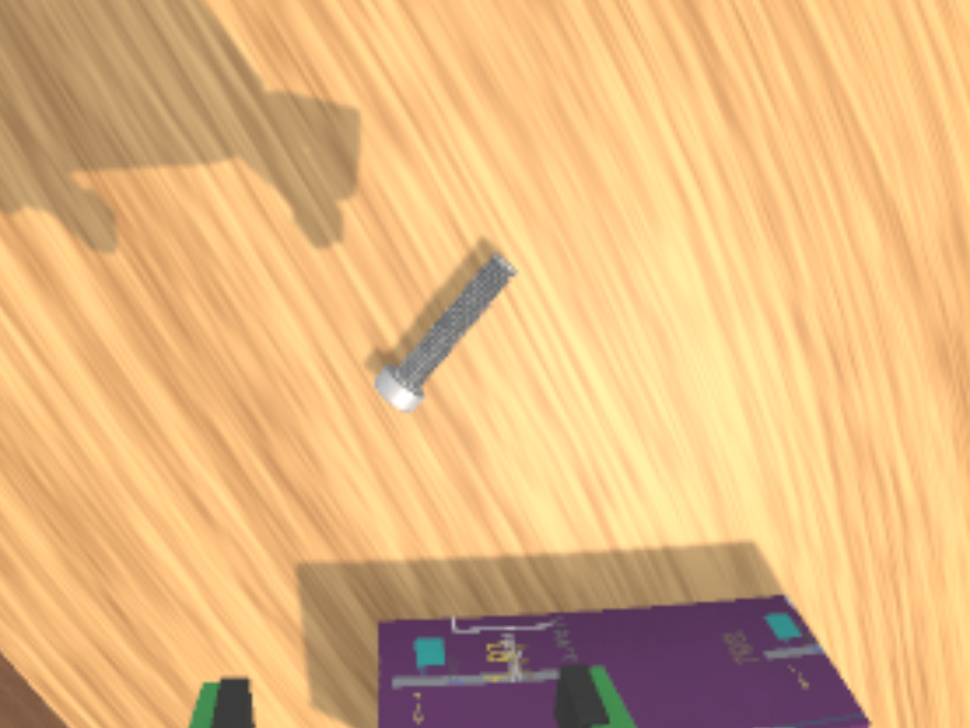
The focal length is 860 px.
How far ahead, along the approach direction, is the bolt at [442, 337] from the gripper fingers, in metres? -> 0.152 m more.
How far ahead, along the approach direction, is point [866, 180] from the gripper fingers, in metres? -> 0.157 m more.
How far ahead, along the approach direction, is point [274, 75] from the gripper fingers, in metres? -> 0.165 m more.
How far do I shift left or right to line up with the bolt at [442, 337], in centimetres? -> 2.3 cm right or so.
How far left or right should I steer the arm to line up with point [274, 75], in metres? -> 0.036 m left.
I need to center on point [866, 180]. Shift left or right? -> Going by the photo, right.
